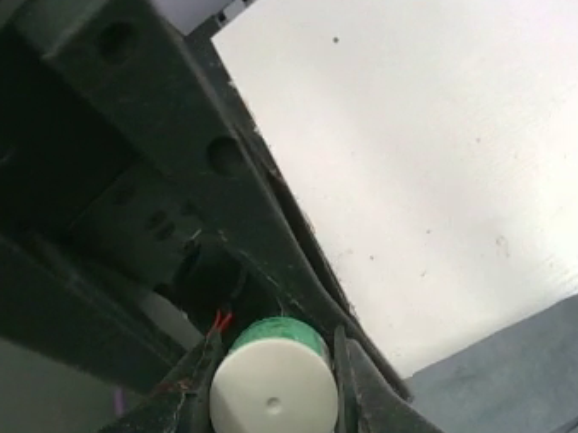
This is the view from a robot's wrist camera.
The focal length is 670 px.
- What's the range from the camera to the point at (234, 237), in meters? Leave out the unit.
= 0.146
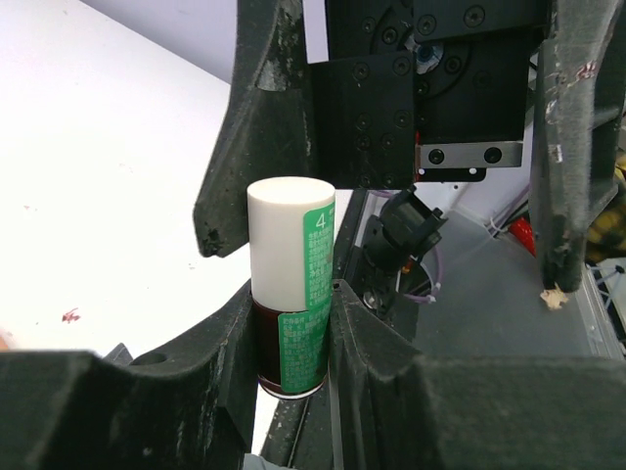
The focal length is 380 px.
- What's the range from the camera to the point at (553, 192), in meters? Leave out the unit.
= 0.070
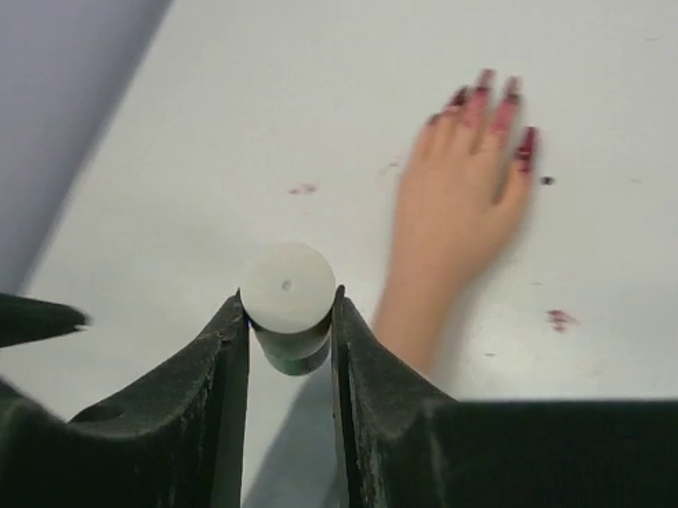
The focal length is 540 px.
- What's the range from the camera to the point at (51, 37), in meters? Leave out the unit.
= 0.615
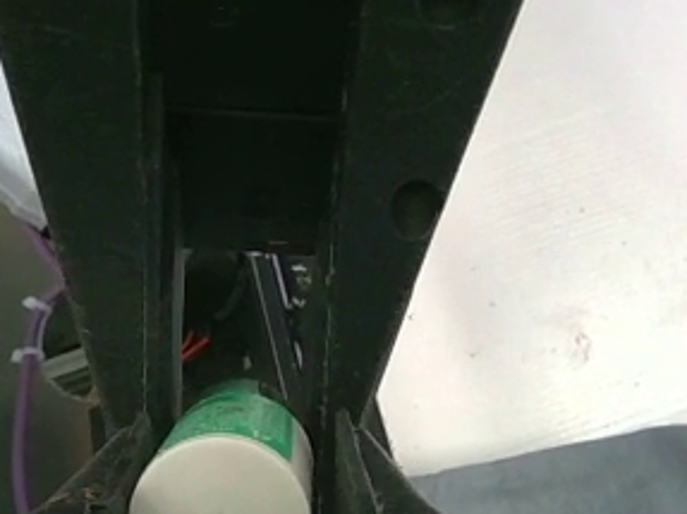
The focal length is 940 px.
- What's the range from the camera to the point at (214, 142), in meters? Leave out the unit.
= 0.168
